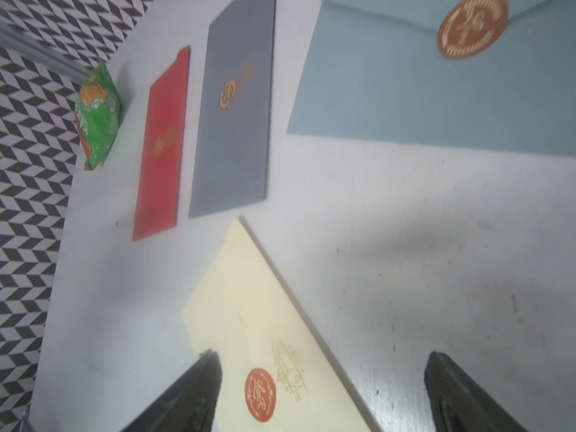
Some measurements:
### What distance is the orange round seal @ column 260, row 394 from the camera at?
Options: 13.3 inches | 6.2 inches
6.2 inches

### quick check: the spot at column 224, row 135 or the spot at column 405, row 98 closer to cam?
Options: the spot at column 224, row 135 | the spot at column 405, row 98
the spot at column 405, row 98

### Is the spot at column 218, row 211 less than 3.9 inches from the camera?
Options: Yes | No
No

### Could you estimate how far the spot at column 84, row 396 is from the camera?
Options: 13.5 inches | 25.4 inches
13.5 inches

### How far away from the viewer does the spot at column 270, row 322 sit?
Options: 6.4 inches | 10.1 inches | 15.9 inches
6.4 inches

